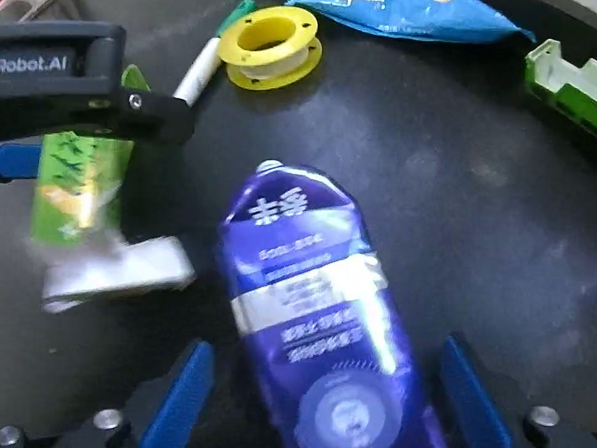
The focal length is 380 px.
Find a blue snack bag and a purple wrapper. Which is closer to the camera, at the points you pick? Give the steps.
Blue snack bag: pixel (391, 2), depth ~ 17.4 cm
Purple wrapper: pixel (354, 419), depth ~ 10.4 cm
Compare the depths: 10.4 < 17.4
Answer: purple wrapper
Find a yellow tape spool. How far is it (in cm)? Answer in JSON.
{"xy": [292, 49], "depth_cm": 16.5}
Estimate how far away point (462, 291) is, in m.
0.13
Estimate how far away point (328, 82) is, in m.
0.17
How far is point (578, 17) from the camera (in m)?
0.14
